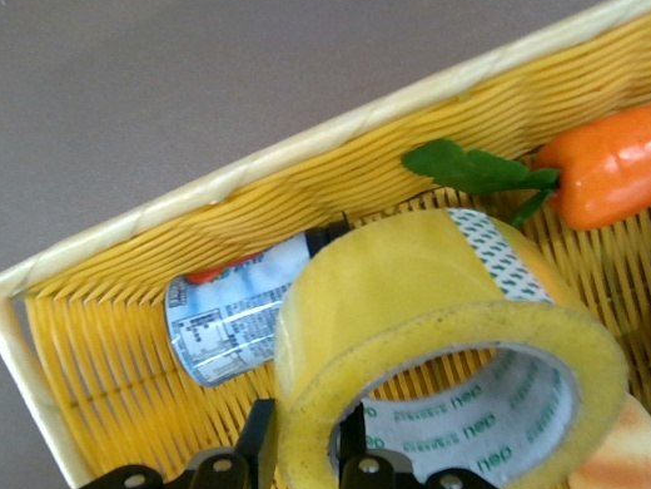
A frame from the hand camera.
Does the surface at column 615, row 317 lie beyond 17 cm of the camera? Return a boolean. True
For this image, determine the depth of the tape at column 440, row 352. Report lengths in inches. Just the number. 5.1
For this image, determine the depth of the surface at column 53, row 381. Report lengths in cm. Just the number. 17.5
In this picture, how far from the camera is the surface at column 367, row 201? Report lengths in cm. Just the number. 19.9
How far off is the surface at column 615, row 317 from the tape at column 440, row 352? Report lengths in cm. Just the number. 13.6
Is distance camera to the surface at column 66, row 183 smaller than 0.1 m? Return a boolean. False
